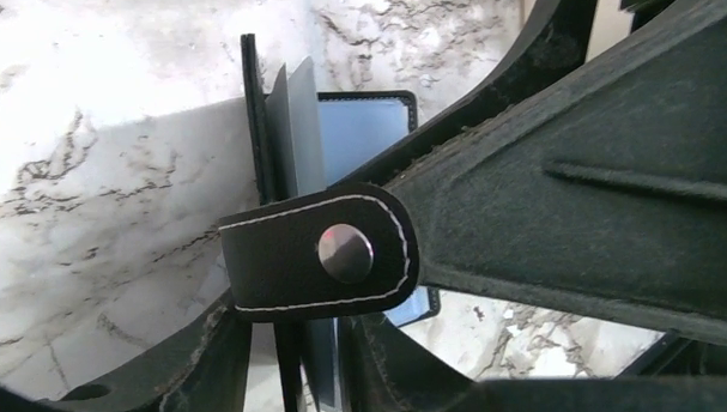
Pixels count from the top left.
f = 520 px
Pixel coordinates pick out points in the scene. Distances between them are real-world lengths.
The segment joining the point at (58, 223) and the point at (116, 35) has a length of 0.063 metres.
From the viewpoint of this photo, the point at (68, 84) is 0.153 metres away.
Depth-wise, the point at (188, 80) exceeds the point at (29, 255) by 0.035 metres.
